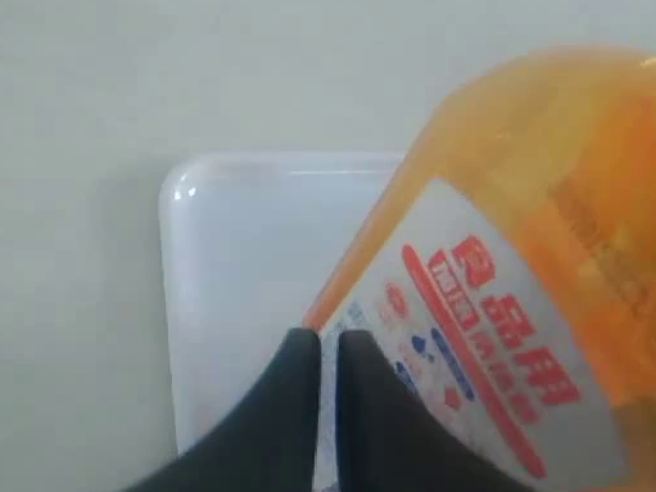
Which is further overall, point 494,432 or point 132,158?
point 132,158

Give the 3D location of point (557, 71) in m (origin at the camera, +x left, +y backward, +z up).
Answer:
(-0.044, -0.120, 0.033)

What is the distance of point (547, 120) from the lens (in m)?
0.109

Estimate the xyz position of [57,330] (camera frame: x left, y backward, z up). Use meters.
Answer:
(0.115, -0.274, -0.036)

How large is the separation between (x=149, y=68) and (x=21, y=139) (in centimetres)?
8.2

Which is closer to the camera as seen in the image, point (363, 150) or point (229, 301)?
point (229, 301)

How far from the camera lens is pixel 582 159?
0.104 metres

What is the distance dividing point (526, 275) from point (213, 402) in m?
0.197

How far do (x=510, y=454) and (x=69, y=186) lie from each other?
0.831 ft

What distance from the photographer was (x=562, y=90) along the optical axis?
0.113 meters

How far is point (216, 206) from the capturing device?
325 mm

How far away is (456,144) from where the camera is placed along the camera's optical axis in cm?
11.9

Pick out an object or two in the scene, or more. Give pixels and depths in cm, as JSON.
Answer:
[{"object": "tray", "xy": [241, 248], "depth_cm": 31.6}]

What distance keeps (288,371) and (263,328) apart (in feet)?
0.668

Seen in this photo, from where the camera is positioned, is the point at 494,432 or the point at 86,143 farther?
the point at 86,143

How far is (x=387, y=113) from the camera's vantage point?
39.3 centimetres

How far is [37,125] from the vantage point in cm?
32.3

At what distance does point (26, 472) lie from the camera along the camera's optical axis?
0.245 metres
